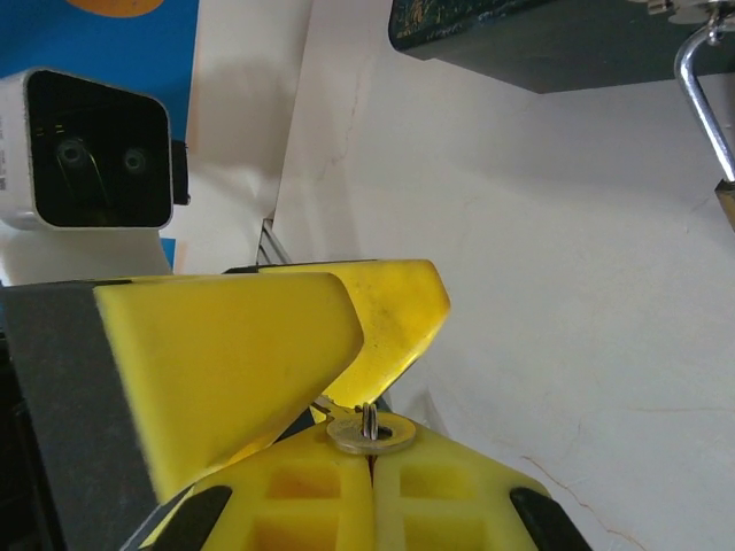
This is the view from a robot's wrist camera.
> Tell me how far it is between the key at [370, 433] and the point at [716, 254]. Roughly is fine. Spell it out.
one hundred forty-six millimetres
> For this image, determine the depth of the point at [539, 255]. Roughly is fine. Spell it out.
two hundred twenty-five millimetres
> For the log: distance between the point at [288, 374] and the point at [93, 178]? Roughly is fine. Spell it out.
one hundred one millimetres
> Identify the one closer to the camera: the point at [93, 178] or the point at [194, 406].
the point at [194, 406]
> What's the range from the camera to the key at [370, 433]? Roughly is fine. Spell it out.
eighty-one millimetres
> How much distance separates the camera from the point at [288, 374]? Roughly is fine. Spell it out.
seventy-five millimetres
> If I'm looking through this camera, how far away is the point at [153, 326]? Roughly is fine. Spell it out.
sixty-seven millimetres
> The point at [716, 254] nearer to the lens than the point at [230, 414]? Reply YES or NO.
NO
